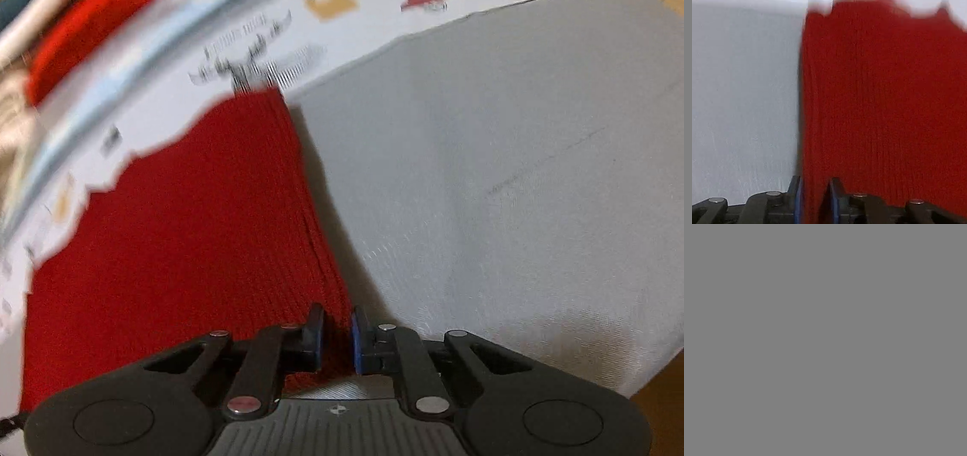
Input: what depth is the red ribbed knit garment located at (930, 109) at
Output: 25.3 cm
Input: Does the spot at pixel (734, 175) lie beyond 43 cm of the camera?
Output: Nope
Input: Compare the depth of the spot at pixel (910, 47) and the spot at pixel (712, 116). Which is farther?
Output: The spot at pixel (910, 47)
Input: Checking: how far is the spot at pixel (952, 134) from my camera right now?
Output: 24.5 cm
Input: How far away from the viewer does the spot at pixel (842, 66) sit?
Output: 25.6 cm
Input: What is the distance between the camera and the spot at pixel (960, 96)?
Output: 27.5 cm
